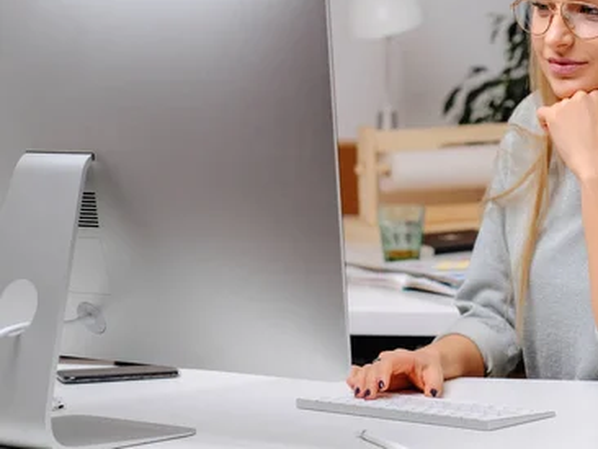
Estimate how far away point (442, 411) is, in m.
3.454
